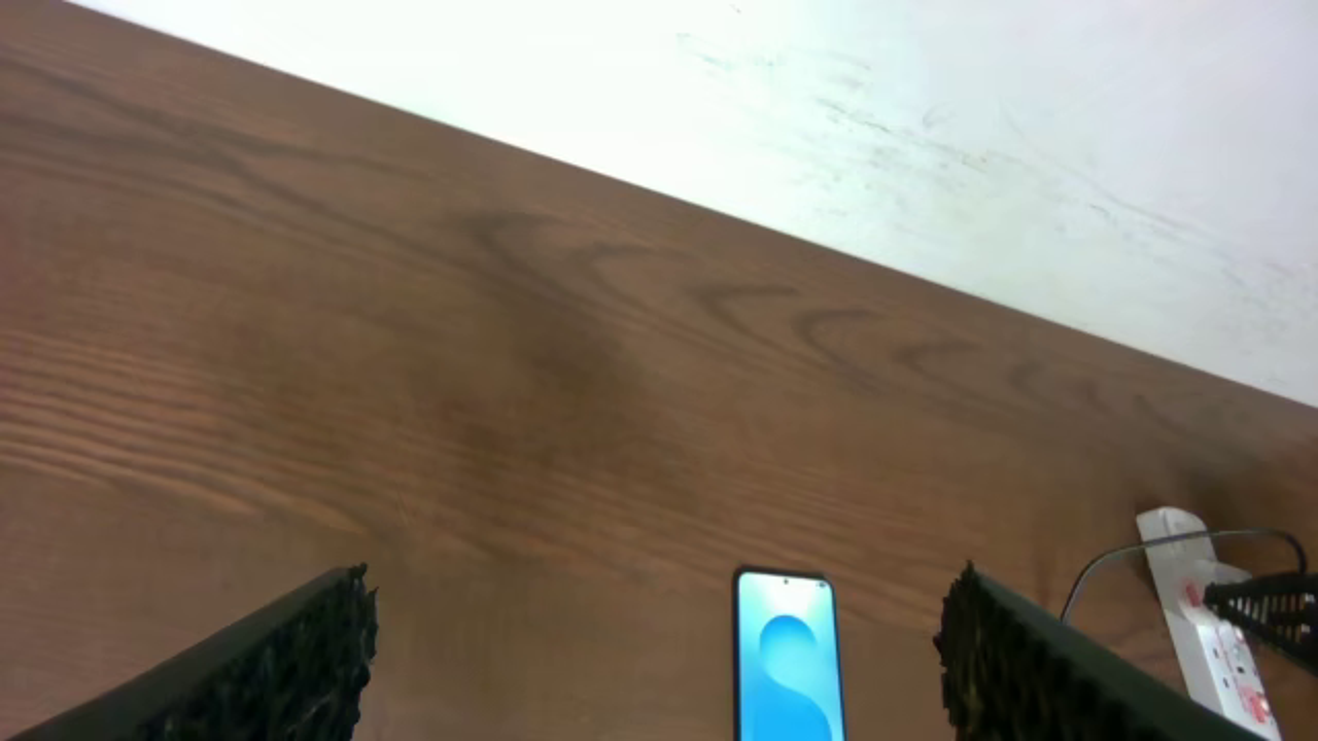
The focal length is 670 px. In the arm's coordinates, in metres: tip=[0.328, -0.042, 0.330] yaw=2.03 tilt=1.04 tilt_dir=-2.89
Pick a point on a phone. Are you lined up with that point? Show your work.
Phone: at (785, 606)
Spot straight below the gripper: (451, 730)
Error right in the picture ~ 0.207 m
Error up in the picture ~ 0.081 m
Picture right, in the arm's axes = (cos(yaw), sin(yaw)) = (cos(2.03), sin(2.03)) = (-0.443, 0.896)
Picture up, in the arm's axes = (-sin(yaw), cos(yaw)) = (-0.896, -0.443)
Move = error right * picture right + error up * picture up = 0.207 * (-0.443, 0.896) + 0.081 * (-0.896, -0.443) = (-0.164, 0.150) m
Target = tip + move = (0.328, -0.042) + (-0.164, 0.150) = (0.164, 0.108) m
Distance to move = sqrt((-0.164)**2 + 0.150**2) = 0.222 m
Lined up (within 0.02 m)? 0.222 >= 0.02, so no
